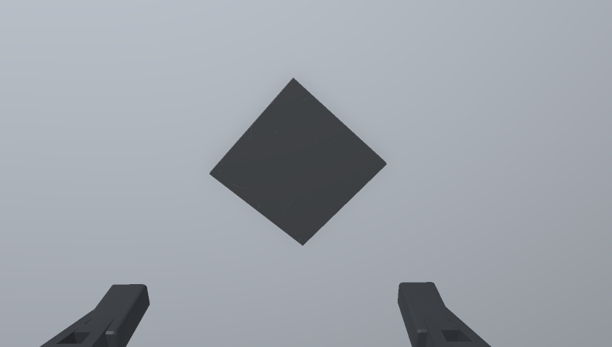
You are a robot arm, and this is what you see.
- Tell me whether the surface at [369, 275] is left or right of the end effector.
- Right
- Under 9 centimeters from my fingertips to the surface at [266, 48]?
- No
- Tell me how far the end effector's fingertips are from the tile at [297, 163]. A rough figure will do.
- 15 centimeters
- I'm aiming for the surface at [509, 215]: left or right from here?
- Right
